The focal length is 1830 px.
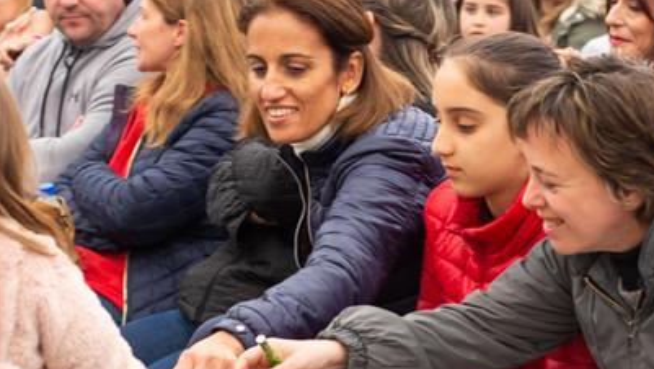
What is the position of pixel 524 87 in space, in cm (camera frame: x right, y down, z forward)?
(38, -19, 362)

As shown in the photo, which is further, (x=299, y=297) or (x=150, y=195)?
(x=150, y=195)

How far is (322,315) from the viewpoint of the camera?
3.76 metres

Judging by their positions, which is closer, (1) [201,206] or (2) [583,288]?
(2) [583,288]

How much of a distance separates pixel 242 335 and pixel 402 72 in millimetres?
1210

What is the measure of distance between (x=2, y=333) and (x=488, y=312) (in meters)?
1.06

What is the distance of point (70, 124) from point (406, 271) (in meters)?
1.77

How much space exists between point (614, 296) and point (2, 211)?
112cm

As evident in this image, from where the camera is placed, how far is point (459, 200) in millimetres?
3809

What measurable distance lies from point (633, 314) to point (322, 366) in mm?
596

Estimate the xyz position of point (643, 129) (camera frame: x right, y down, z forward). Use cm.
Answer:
(54, -9, 318)

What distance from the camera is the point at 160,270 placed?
188 inches

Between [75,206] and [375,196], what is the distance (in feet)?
3.96

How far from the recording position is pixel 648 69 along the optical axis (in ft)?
10.7

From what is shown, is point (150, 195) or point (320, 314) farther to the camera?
point (150, 195)

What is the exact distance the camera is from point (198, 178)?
4.63 meters

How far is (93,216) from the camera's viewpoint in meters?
4.76

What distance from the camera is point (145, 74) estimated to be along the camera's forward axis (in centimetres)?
525

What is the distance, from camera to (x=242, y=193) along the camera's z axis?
166 inches

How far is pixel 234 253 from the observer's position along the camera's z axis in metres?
4.34

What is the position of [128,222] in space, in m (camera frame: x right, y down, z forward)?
(-0.51, 0.10, 4.66)
